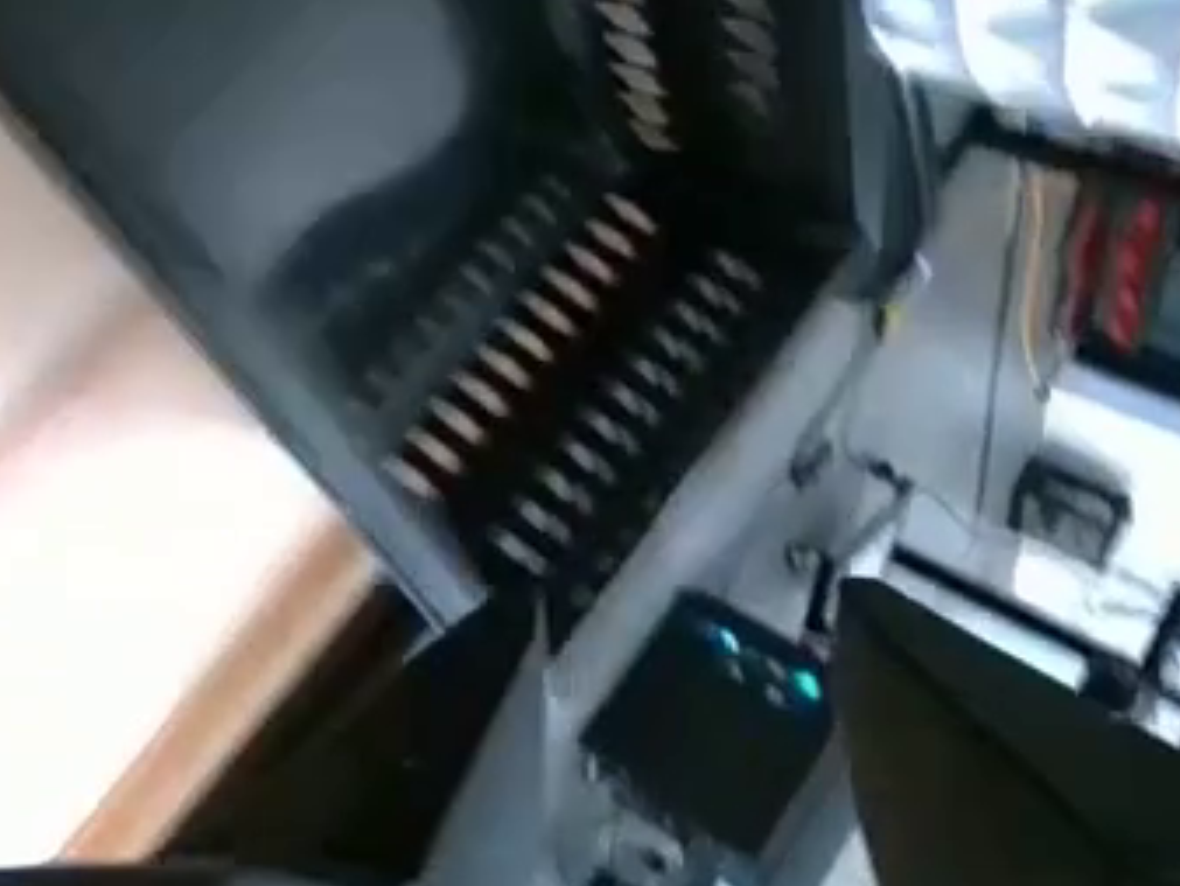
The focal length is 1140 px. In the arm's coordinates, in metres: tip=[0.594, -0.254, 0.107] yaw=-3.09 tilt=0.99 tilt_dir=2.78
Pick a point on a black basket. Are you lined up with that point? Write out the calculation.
Black basket: at (467, 218)
Where the gripper would land if lowered vertically: (83, 294)
Error right in the image ≈ 0.070 m
Error up in the image ≈ -0.019 m (measured in the arm's xy plane; from this camera angle, the point appears above the landing spot)
Image right, in the arm's axes = (cos(yaw), sin(yaw)) = (cos(-3.09), sin(-3.09)) = (-0.999, -0.052)
Image up, in the arm's axes = (-sin(yaw), cos(yaw)) = (0.052, -0.999)
Move = error right * image right + error up * image up = 0.070 * (-0.999, -0.052) + (-0.019) * (0.052, -0.999) = (-0.071, 0.015) m
Goal = tip + move = (0.594, -0.254) + (-0.071, 0.015) = (0.523, -0.239) m
Distance to move = sqrt((-0.071)^2 + 0.015^2) = 0.073 m
Lined up (within 0.02 m)? 0.073 >= 0.02, so no
